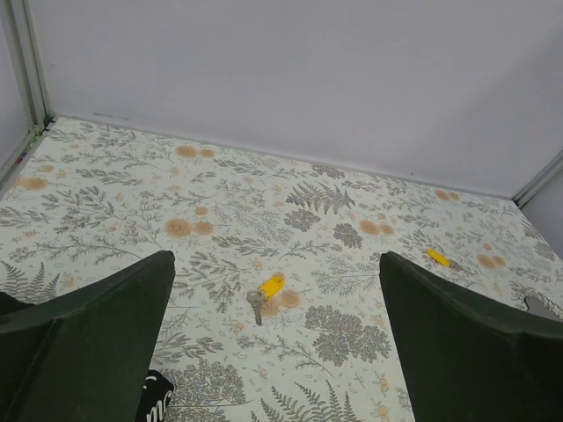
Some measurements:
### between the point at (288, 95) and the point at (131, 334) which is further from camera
The point at (288, 95).

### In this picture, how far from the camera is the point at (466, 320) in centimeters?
Around 8.2 cm.

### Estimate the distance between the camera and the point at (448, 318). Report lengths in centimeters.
Around 9.1 cm.

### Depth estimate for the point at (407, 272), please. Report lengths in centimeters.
Around 12.1 cm.

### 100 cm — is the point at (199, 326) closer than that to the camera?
Yep.

